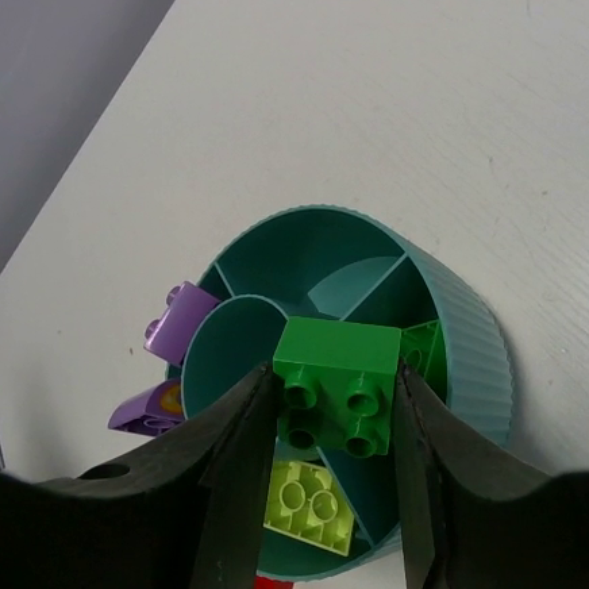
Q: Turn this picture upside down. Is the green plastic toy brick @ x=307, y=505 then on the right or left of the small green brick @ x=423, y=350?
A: Right
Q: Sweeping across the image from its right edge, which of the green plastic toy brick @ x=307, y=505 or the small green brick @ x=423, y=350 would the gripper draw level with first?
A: The small green brick
